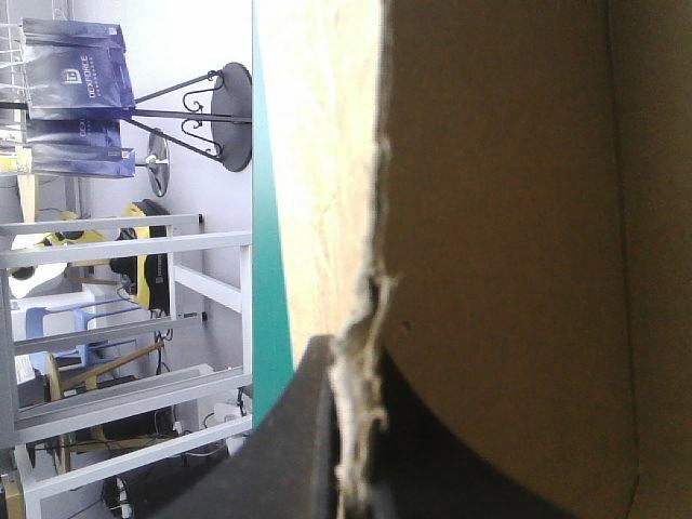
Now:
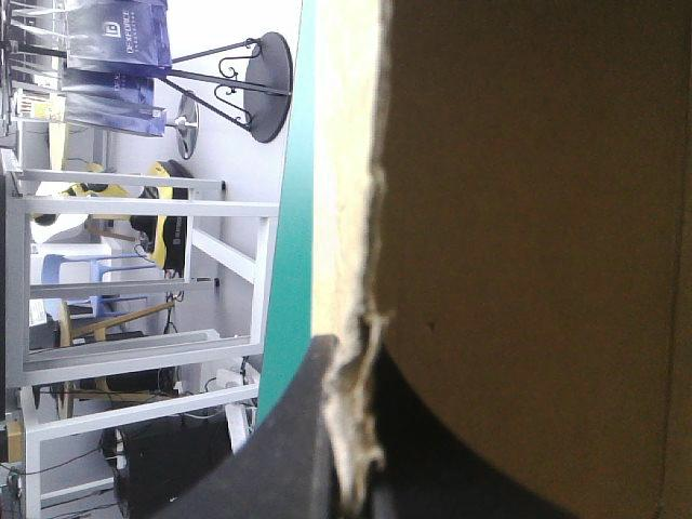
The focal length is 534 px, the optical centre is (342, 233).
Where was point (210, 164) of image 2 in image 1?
[185, 199]
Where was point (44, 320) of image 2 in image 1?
[32, 376]
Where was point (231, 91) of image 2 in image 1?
[199, 124]
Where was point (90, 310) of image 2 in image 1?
[78, 360]
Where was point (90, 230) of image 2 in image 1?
[70, 279]
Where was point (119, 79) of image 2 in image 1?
[84, 124]
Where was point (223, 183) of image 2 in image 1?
[200, 216]
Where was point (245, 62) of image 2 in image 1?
[209, 94]
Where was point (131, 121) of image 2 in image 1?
[100, 165]
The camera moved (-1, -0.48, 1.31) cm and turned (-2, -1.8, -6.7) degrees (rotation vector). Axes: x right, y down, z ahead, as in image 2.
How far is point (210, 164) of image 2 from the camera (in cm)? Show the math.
Same point in image 1: (185, 199)
Lens distortion: small
Corrected for the turn = (185, 199) rotated by (2, 1.8, 6.7) degrees = (209, 164)
Parallax in x = 209 − 210 = -1 px, too small to triangulate
Depth by eye ≈ 328.8 cm
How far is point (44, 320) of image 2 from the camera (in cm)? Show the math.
Same point in image 1: (32, 376)
Lens distortion: small
Corrected for the turn = (32, 376) rotated by (2, 1.8, 6.7) degrees = (43, 319)
Parallax in x = 43 − 44 = -1 px, too small to triangulate
Depth by eye ≈ 307.4 cm
